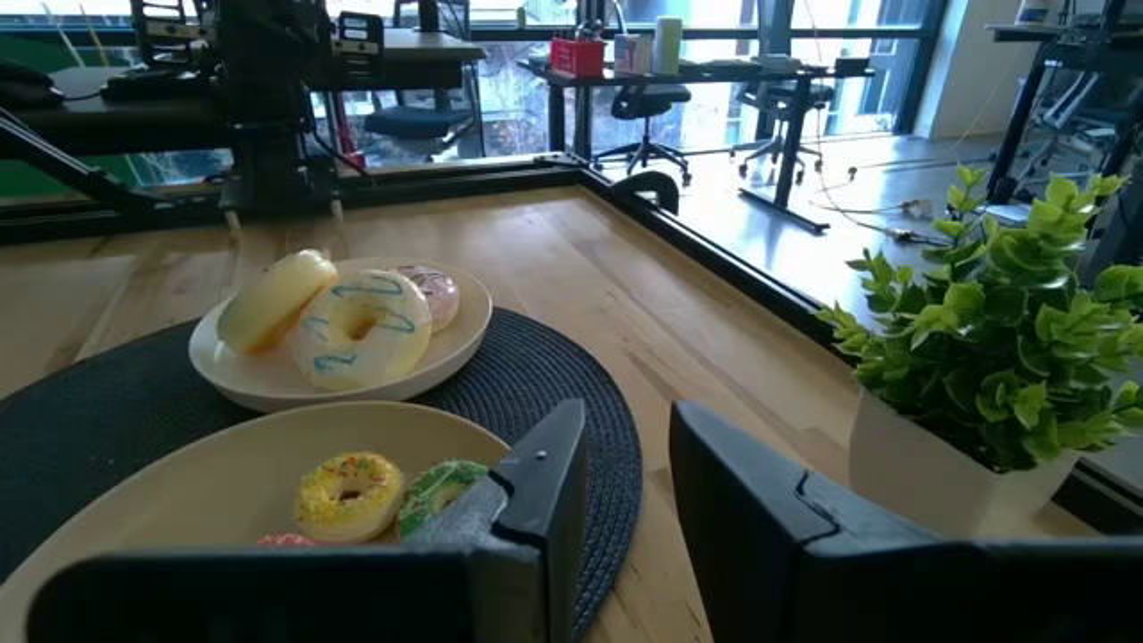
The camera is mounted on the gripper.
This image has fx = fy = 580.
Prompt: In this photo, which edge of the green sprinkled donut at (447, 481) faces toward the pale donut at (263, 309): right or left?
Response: left

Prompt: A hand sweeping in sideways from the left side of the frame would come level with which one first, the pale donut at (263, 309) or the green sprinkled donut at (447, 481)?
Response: the pale donut

